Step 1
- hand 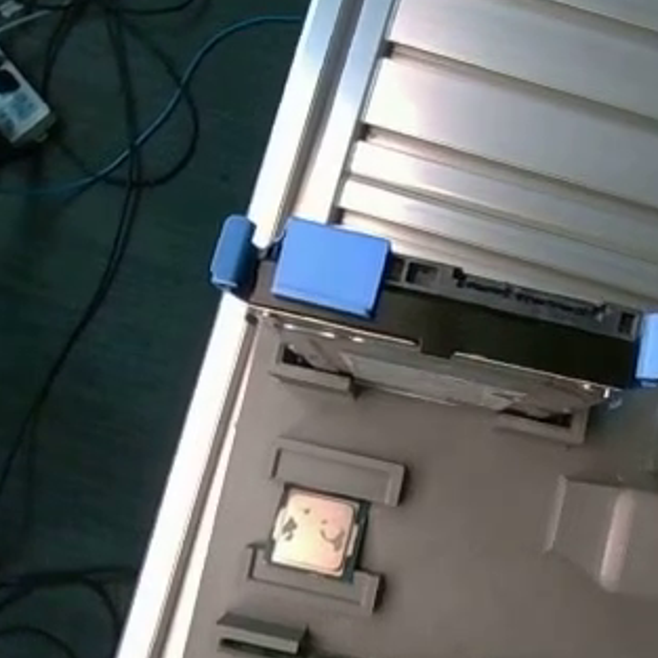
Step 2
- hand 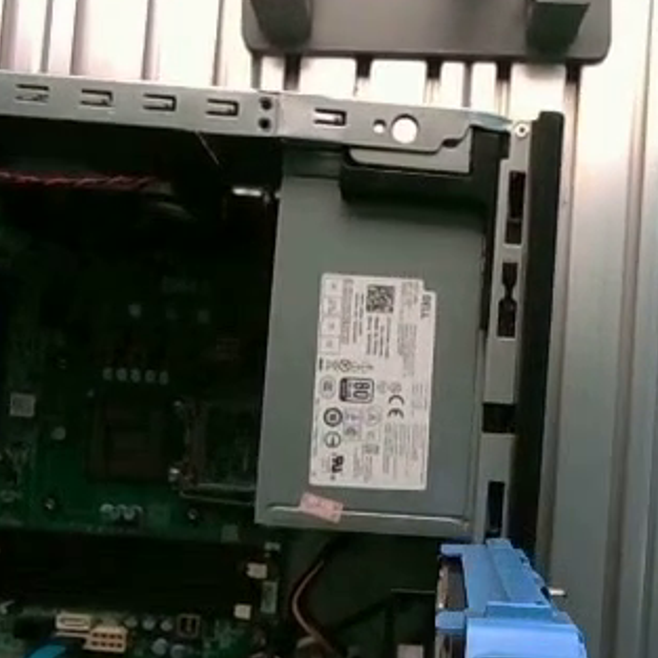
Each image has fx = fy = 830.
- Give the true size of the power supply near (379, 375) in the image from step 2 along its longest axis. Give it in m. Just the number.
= 0.116
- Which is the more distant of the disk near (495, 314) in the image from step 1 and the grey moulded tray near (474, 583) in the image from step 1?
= grey moulded tray
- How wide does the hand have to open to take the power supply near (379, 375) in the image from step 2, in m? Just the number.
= 0.077
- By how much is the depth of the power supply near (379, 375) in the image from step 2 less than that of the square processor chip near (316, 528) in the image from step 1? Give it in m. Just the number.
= 0.046
